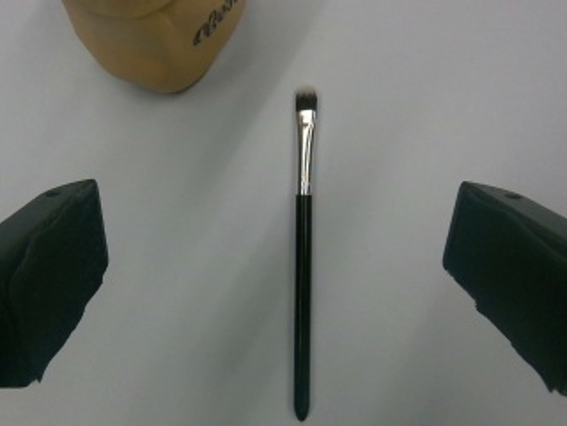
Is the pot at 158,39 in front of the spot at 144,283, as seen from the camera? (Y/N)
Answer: Y
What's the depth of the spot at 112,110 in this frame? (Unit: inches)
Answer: Roughly 7.4 inches from the viewpoint.
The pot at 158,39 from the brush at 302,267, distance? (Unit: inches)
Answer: It comes to 4.6 inches.
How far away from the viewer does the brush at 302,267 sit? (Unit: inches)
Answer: That's 7.3 inches.
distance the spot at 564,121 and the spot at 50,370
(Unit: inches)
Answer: My estimate is 10.8 inches.
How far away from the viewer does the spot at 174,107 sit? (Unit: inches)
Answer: The spot at 174,107 sits about 7.5 inches away.
